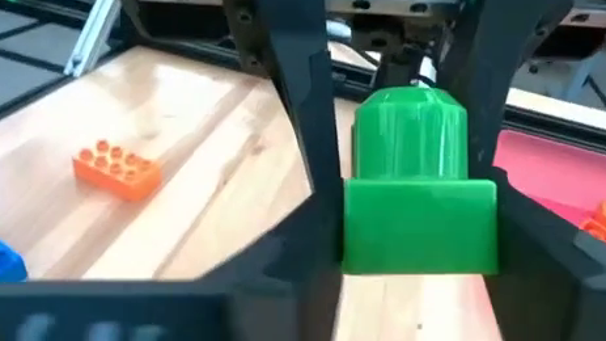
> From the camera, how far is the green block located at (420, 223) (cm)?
Roughly 8.6 centimeters from the viewpoint.
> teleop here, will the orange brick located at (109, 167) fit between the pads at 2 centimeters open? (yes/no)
no
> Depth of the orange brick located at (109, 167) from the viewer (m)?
It's about 0.340 meters away.
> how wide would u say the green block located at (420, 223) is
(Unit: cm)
Best guess: 1.8 centimeters.
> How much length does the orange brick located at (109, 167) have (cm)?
Around 7.0 centimeters long.
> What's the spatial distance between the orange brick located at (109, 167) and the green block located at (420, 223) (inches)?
Roughly 13.2 inches in a straight line.
